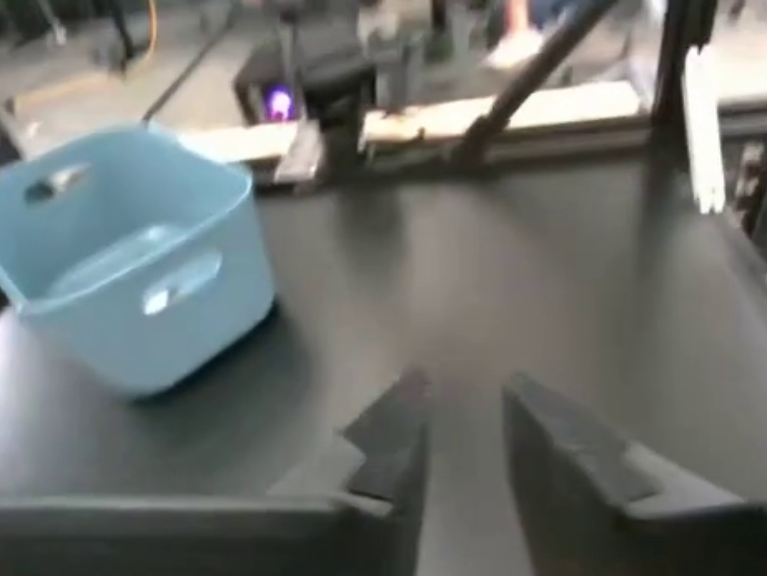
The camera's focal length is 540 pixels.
The blue bin is how far from the camera? Measure in centimetres. A rough figure will do. Just the number. 62
I'm about to grab the blue bin. How wide is it? Measure in centimetres. A rough figure will do. Just the number. 20
